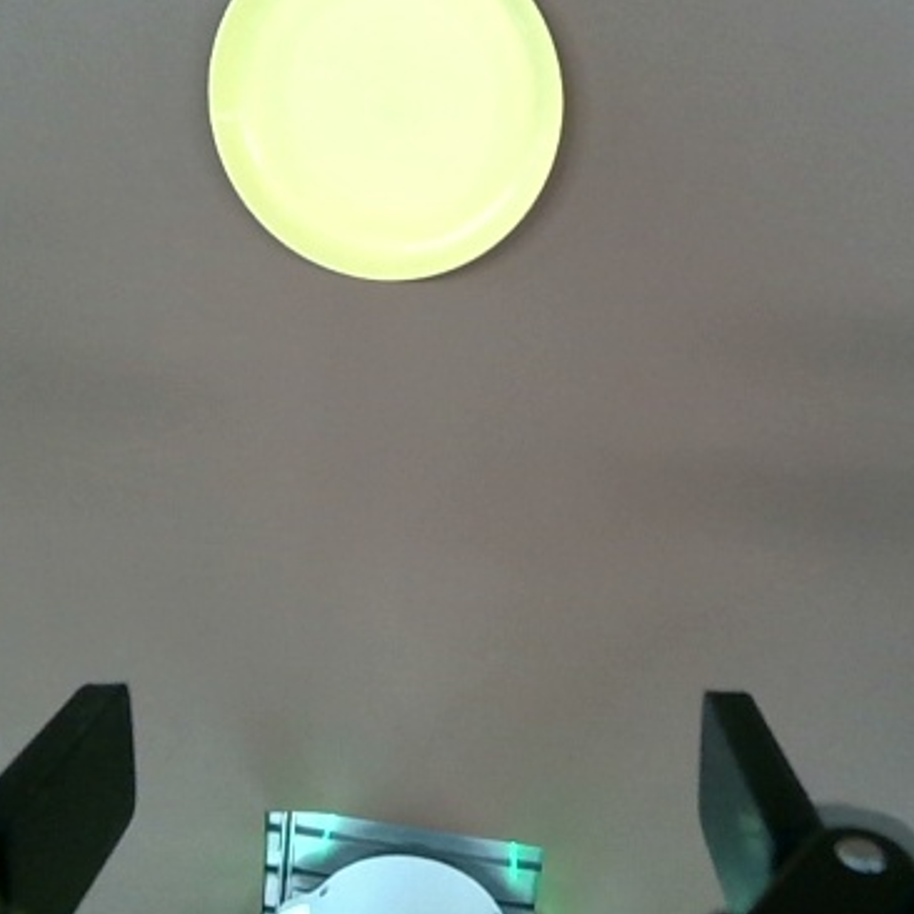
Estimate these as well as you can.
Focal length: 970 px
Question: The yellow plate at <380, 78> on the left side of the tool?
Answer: yes

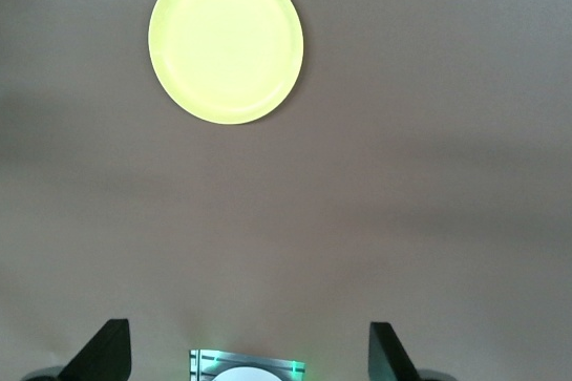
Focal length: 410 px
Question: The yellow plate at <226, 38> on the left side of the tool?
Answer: yes

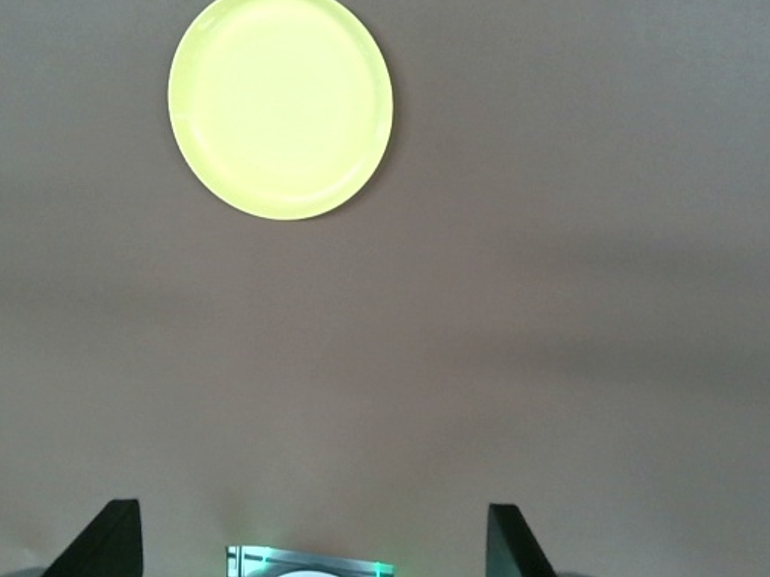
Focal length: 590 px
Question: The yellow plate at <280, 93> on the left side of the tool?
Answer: yes

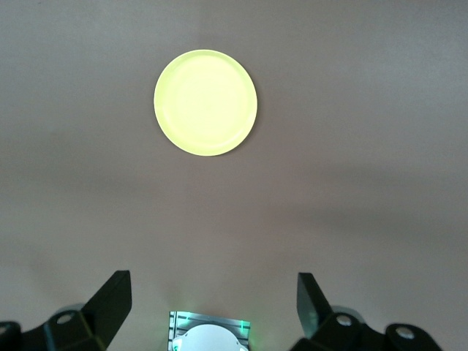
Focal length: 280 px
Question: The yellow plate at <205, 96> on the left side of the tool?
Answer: yes

